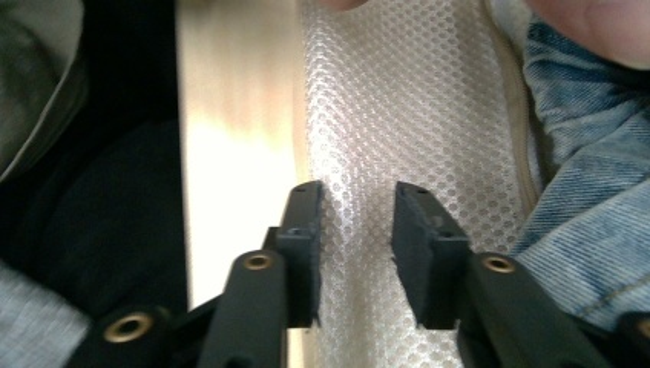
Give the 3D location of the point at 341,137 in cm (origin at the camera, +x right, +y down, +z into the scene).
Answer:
(0.6, -1.7, 11.7)

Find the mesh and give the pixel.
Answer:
[384,98]

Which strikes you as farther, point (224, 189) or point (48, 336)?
point (48, 336)

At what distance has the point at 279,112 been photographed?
0.409 feet

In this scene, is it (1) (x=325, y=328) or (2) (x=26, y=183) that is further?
(2) (x=26, y=183)

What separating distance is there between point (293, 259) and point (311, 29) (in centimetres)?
8.8

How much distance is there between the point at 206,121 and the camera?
12.4 cm

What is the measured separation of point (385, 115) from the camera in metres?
0.123

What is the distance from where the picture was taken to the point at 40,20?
22.8 centimetres

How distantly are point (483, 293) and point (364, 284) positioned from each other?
41mm

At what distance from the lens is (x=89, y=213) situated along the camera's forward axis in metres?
0.217

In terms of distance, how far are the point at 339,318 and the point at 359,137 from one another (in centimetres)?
6.0

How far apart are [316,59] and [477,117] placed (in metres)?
0.063

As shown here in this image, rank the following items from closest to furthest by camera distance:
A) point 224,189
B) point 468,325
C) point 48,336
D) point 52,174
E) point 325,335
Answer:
point 468,325, point 325,335, point 224,189, point 48,336, point 52,174

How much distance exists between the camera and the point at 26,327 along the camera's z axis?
0.592 feet

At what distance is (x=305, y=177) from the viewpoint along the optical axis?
0.108 m

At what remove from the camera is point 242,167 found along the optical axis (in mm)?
120

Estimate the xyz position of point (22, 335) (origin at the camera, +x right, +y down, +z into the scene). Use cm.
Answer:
(-16.2, 8.1, 17.8)
